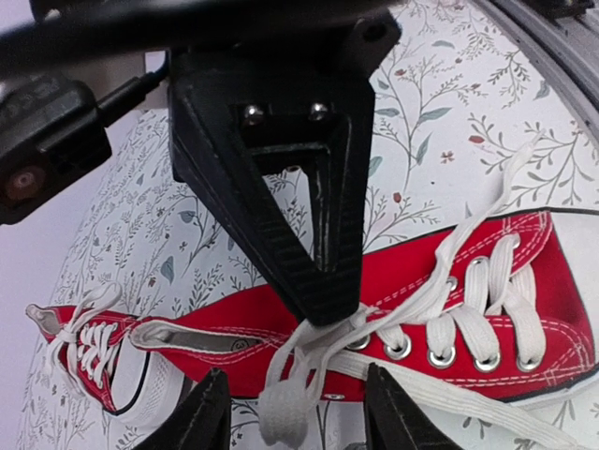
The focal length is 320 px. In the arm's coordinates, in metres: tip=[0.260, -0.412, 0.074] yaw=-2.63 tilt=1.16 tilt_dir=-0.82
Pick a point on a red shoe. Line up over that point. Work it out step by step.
Red shoe: at (129, 382)
Going straight down, the gripper lands at: (302, 383)
Offset right in the picture ≈ -0.138 m
Offset up in the picture ≈ 0.004 m
Picture right, in the arm's axes = (cos(yaw), sin(yaw)) = (cos(-2.63), sin(-2.63)) = (-0.872, -0.490)
Picture up, in the arm's axes = (-sin(yaw), cos(yaw)) = (0.490, -0.872)
Move = offset right × picture right + offset up × picture up = -0.138 × (-0.872, -0.490) + 0.004 × (0.490, -0.872) = (0.122, 0.064) m
Goal = tip + move = (0.260, -0.412) + (0.122, 0.064) = (0.382, -0.348) m
Length of the move = √(0.122² + 0.064²) = 0.138 m
Lined up before the move (within 0.02 m)? 0.138 ≥ 0.02, so no
